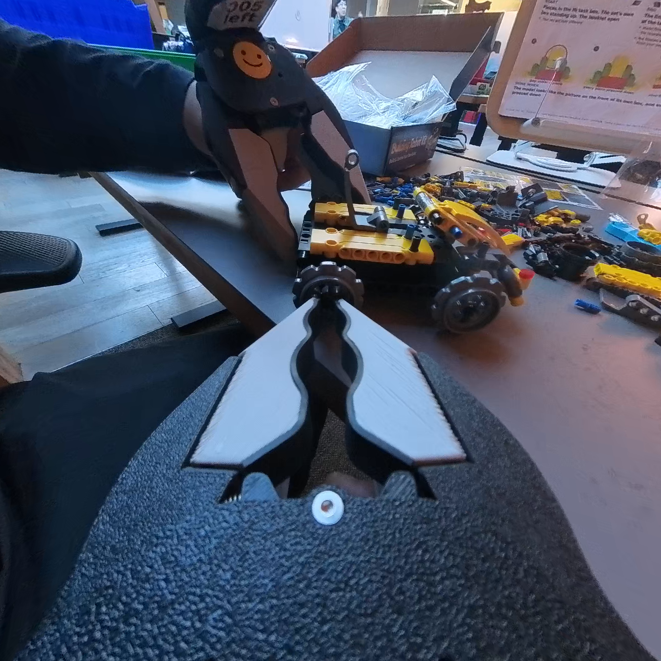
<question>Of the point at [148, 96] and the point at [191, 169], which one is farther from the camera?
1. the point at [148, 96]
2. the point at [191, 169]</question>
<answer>2.</answer>
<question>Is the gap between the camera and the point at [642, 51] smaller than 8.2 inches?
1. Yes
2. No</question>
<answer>2.</answer>
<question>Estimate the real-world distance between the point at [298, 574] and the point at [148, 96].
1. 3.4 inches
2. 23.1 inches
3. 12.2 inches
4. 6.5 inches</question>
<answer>3.</answer>
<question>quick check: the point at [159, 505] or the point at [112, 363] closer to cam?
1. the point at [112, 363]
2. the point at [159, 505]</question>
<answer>2.</answer>
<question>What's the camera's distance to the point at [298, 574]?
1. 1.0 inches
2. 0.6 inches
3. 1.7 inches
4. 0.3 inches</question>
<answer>3.</answer>
